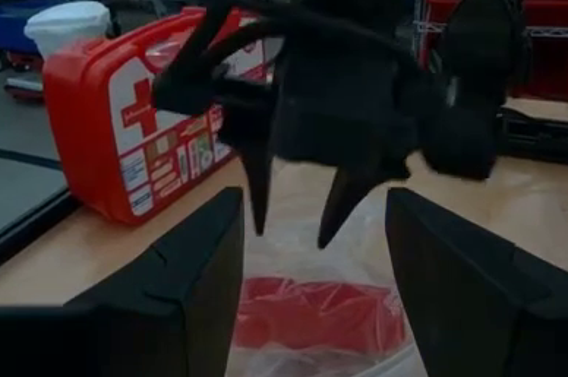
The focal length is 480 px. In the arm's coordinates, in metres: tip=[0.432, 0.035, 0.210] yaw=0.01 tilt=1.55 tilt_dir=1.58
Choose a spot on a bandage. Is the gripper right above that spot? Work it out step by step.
Bandage: at (311, 309)
Where the gripper would land: below the image
Error right in the image ≈ 0.008 m
Error up in the image ≈ 0.145 m
Image right, in the arm's axes = (cos(yaw), sin(yaw)) = (cos(0.01), sin(0.01)) = (1.000, 0.010)
Image up, in the arm's axes = (-sin(yaw), cos(yaw)) = (-0.010, 1.000)
Move = error right × image right + error up × image up = 0.008 × (1.000, 0.010) + 0.145 × (-0.010, 1.000) = (0.007, 0.145) m
New position = tip + move = (0.432, 0.035) + (0.007, 0.145) = (0.439, 0.180) m
Length of the move = √(0.007² + 0.145²) = 0.145 m
Lined up (within 0.02 m)? 0.145 ≥ 0.02, so no
